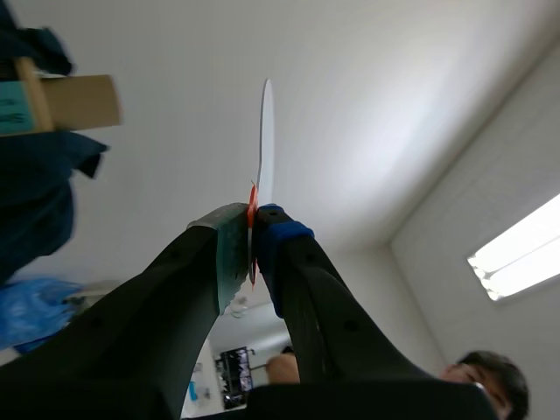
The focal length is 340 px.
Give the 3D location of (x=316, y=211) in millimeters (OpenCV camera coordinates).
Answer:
(169, 18, 1900)

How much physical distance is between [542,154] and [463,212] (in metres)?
0.531

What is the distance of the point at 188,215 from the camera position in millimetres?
1599

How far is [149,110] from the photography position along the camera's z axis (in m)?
1.065

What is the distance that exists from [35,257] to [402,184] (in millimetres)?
1682

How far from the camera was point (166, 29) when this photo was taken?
2.893ft

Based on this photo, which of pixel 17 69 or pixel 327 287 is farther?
pixel 17 69

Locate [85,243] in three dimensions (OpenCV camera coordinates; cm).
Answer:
(-91.3, 16.3, 154.7)

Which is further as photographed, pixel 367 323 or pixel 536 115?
pixel 536 115

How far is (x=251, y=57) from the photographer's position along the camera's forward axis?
1009mm

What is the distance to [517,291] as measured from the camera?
156.0 cm

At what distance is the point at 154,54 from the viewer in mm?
927

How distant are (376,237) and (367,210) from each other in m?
0.481

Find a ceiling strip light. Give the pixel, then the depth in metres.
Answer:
[516,254], 1.517 metres

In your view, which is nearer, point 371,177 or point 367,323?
point 367,323

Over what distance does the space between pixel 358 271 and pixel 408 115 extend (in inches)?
57.20

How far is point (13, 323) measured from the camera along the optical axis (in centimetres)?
151.9

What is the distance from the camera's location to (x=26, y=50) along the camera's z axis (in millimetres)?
436
